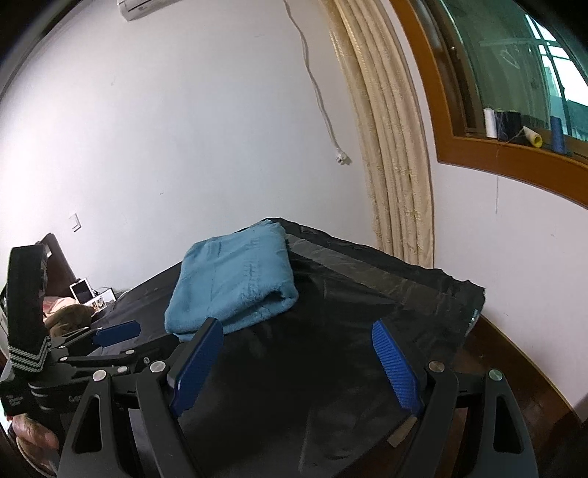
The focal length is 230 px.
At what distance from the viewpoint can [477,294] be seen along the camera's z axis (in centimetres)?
23.2

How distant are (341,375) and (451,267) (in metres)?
1.048

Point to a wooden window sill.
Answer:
[515, 147]

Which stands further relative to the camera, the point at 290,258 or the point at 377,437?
the point at 290,258

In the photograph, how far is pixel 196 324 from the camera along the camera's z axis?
31.2 centimetres

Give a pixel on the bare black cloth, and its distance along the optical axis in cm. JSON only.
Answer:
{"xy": [331, 368], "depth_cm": 22.6}

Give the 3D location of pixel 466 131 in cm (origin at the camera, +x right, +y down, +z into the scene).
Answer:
(68.3, -50.4, 60.8)

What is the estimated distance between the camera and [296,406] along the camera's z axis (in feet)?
0.637

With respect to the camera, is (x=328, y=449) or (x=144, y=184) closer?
(x=328, y=449)

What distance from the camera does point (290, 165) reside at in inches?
40.55

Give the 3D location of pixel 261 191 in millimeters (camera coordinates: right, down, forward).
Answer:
(-167, -315, 1042)

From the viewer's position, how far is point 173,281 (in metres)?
0.522

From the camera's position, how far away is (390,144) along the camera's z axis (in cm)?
84.0

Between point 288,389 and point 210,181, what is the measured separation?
96.9 cm

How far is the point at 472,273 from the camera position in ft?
2.694

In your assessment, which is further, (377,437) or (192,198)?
(192,198)

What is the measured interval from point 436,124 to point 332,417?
1024 millimetres

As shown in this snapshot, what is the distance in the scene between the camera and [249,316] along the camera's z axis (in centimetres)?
32.0

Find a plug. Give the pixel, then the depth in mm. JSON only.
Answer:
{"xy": [342, 158], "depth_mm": 1069}

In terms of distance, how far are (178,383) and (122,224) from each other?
46.71 inches
